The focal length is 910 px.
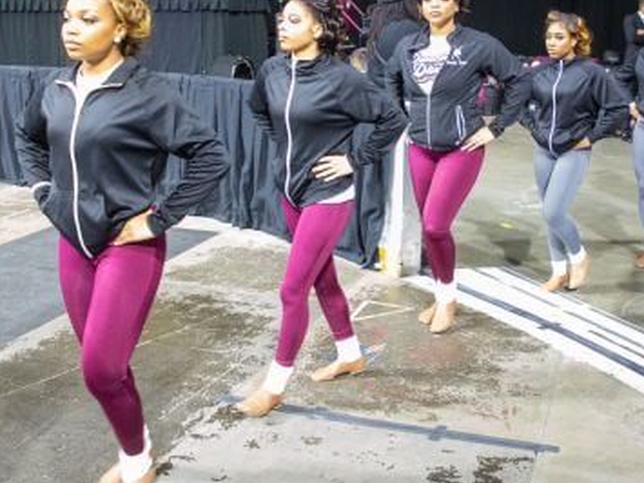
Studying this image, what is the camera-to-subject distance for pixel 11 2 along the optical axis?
15.2 metres

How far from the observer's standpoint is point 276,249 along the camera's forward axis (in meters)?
6.48

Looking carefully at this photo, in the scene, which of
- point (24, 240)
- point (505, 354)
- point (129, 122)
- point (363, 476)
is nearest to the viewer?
point (129, 122)

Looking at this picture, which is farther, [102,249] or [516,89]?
[516,89]

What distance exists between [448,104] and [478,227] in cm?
288

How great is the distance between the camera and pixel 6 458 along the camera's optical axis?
3478mm

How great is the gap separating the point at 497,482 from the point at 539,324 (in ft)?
5.87

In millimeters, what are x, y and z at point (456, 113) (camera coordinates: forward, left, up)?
(4563, -679, 647)

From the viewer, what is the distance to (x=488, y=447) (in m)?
3.50

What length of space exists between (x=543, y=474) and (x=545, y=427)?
0.40 meters

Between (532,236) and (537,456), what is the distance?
385cm

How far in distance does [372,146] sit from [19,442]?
1824 millimetres

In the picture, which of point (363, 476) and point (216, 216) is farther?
point (216, 216)

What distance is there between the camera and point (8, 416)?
3834mm

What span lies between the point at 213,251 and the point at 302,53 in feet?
9.56

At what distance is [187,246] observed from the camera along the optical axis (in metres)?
6.58

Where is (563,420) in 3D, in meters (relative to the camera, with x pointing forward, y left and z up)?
(3.74, -0.99, -0.73)

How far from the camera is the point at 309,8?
363 cm

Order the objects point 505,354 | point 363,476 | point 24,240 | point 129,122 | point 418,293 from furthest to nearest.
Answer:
point 24,240, point 418,293, point 505,354, point 363,476, point 129,122

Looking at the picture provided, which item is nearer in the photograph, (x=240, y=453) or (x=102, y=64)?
(x=102, y=64)

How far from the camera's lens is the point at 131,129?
2.74 meters

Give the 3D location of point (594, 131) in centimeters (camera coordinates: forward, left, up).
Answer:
(526, -160, 64)

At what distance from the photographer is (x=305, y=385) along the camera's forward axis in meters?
4.10
